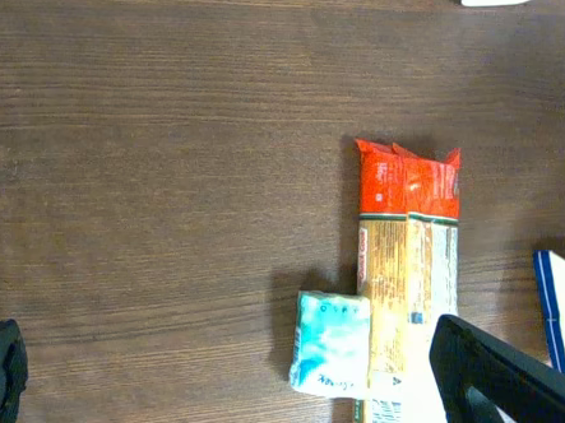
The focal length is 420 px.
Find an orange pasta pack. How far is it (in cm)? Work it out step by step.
Location: (410, 182)
Endpoints: (357, 281), (455, 282)
Apparent size = √((455 - 357)² + (282 - 281)²) = 98 px
Physical size ≈ 7.7 cm
Distance from the camera = focal length · physical size / apparent size = 420 · 7.7 / 98 = 33.0 cm
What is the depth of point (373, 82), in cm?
37.7
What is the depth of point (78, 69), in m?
0.331
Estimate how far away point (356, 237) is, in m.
0.357
